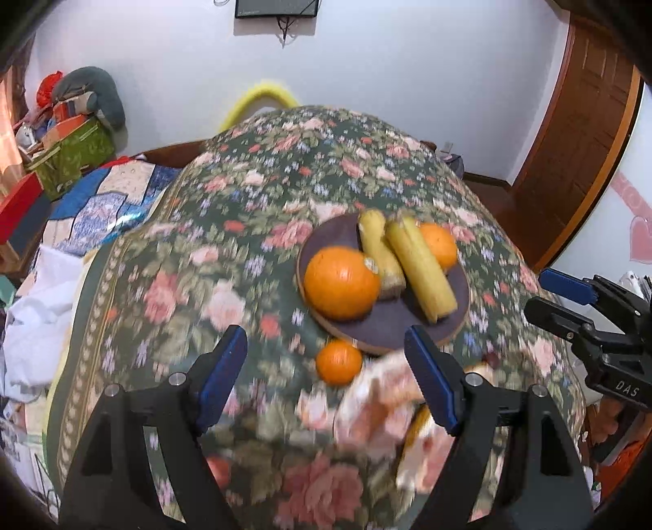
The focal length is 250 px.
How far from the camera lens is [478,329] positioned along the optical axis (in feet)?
0.77

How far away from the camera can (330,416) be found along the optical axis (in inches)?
6.70

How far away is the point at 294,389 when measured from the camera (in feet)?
0.59

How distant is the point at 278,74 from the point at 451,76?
1060 millimetres

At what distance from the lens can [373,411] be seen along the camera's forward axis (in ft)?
0.53

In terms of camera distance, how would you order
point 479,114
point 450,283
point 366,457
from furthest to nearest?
point 479,114 → point 450,283 → point 366,457

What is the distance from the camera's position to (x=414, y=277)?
0.22 m

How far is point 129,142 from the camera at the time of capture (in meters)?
1.06

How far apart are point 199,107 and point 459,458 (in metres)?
1.56

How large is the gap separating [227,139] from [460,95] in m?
1.55

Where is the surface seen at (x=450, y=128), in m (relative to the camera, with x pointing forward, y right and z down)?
(1.428, 0.877, -0.947)

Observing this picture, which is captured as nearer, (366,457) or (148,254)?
(366,457)

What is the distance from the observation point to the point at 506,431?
0.500ft

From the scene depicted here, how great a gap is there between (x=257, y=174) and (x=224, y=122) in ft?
3.58

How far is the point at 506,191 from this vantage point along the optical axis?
6.094ft

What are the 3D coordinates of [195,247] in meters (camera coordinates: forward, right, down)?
(0.255, -0.147, -0.017)

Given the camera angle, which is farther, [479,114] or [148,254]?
[479,114]
